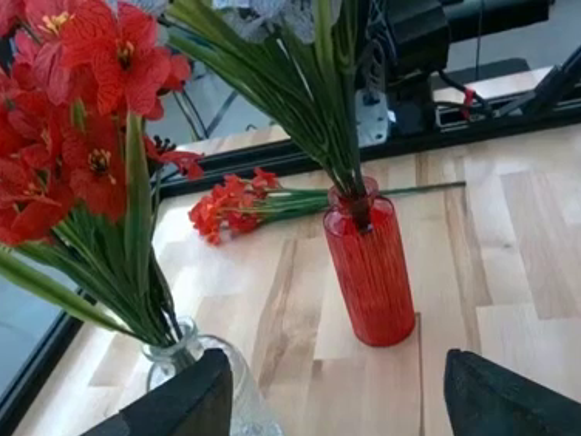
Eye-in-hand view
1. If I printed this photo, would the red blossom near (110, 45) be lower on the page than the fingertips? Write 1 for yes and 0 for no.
0.
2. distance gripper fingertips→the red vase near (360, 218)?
Roughly 24.1 centimetres.
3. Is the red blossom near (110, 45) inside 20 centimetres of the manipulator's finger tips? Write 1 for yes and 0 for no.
1
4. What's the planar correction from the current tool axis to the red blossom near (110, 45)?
Left 6.2 centimetres; up 7.0 centimetres.
